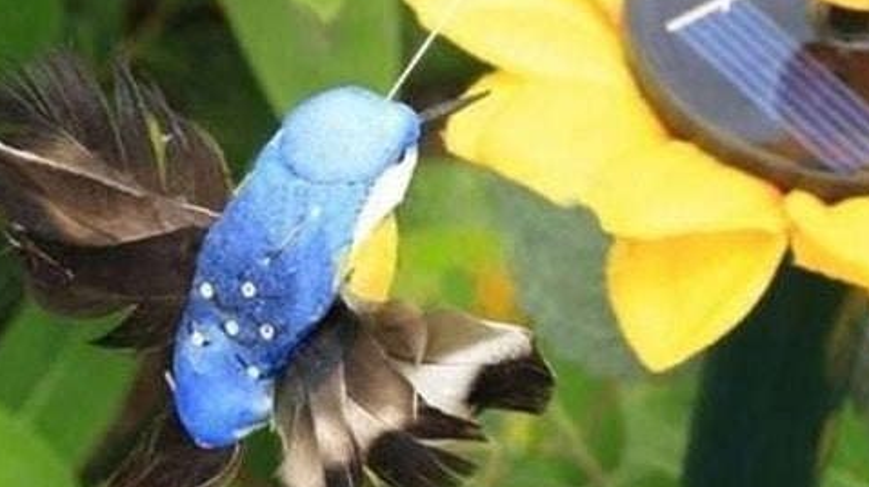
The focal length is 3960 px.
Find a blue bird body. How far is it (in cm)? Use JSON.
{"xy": [286, 255], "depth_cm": 73.9}
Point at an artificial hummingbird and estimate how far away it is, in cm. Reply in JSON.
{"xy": [233, 309], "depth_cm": 75.4}
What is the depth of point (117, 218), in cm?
77.7
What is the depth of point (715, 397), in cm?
93.2
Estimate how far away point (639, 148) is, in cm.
81.0
